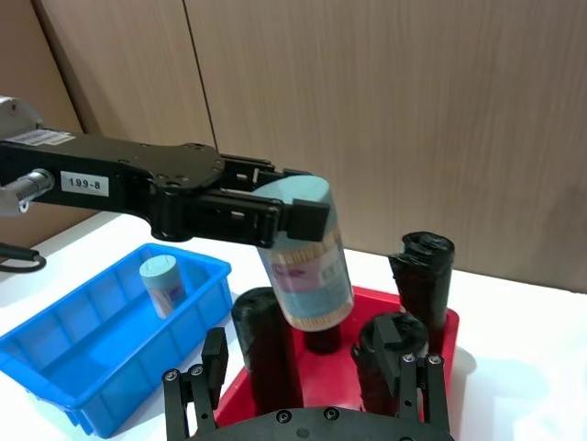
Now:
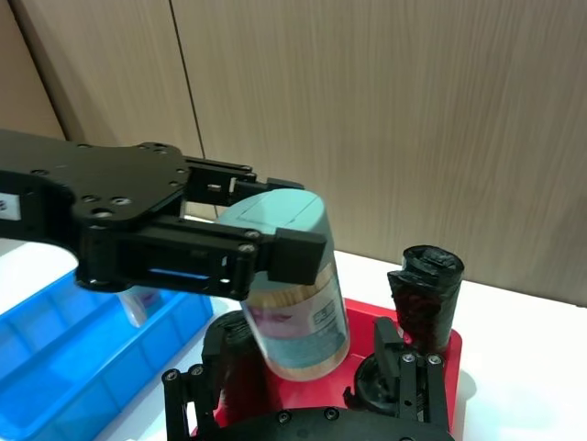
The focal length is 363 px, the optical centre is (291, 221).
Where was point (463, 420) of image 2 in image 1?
[463, 392]
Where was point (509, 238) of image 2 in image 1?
[504, 230]
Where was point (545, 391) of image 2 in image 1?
[539, 367]
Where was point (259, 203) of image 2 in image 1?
[277, 186]
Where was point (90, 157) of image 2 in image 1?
[151, 154]
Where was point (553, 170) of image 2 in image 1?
[540, 165]
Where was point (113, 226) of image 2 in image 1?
[180, 193]
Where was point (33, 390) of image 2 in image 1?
[76, 373]
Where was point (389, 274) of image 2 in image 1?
[390, 256]
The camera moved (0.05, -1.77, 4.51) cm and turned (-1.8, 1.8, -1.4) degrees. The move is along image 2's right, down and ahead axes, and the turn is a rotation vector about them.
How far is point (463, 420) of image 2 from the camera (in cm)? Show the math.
Same point in image 1: (463, 392)
Lens distortion: small
Without the rotation = (463, 392) rotated by (1.8, -1.8, 1.4) degrees = (443, 380)
Shift in y = 380 - 420 = -40 px
Pixels from centre = 380 - 221 = 159 px
Depth = (focal length × move down - pixels from centre × move ahead) / shift = (363 × (-1.77) - 159 × 4.51) / (-40) = (-642.51 - 717.09) / (-40) = -1359.6 / (-40) = 34.0 cm
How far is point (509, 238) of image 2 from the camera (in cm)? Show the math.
Same point in image 1: (504, 230)
Lens distortion: small
Without the rotation = (504, 230) rotated by (1.8, -1.8, 1.4) degrees = (489, 224)
Shift in x = 489 - 509 = -20 px
Pixels from centre = 489 - 291 = 198 px
Depth = (focal length × move right - pixels from centre × move ahead) / shift = (363 × 0.05 - 198 × 4.51) / (-20) = (18.15 - 892.98) / (-20) = -874.83 / (-20) = 43.7 cm
